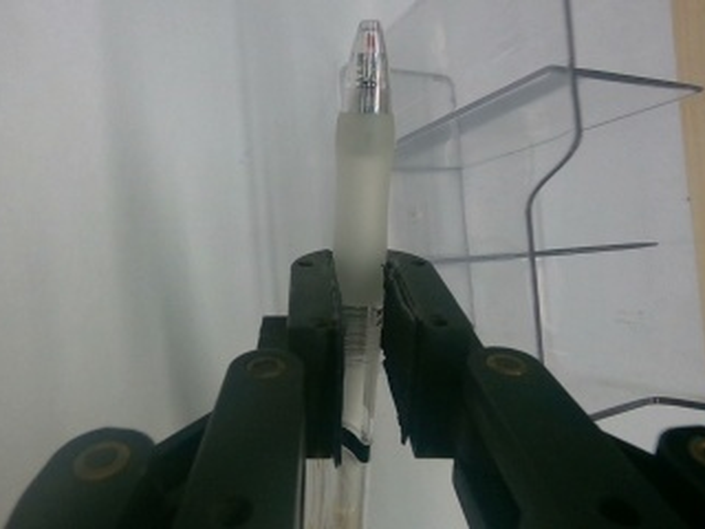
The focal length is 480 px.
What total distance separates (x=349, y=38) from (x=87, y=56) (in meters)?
0.101

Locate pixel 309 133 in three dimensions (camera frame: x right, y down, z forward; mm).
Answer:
(-17, -51, 187)

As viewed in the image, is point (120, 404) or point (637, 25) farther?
point (637, 25)

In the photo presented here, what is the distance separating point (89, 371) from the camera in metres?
0.145

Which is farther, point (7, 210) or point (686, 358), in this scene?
point (686, 358)

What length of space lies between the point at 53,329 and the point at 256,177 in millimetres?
85

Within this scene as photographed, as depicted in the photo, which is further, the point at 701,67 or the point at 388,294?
the point at 701,67

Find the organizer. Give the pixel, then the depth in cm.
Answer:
[609, 221], 26.9 cm

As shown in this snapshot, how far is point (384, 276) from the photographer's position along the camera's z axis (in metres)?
0.087

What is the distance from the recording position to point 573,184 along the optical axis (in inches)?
10.10

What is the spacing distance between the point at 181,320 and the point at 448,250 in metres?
0.118

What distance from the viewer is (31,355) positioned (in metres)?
0.138

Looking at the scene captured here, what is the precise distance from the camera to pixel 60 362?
0.141 m

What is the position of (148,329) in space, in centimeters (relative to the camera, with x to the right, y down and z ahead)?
(-6.8, 2.2, 15.4)

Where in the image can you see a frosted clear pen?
(366,166)

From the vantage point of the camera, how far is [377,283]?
87 millimetres

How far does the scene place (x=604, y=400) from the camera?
0.850 ft

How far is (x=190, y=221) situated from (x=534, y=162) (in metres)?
0.170

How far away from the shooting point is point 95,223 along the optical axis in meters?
0.148
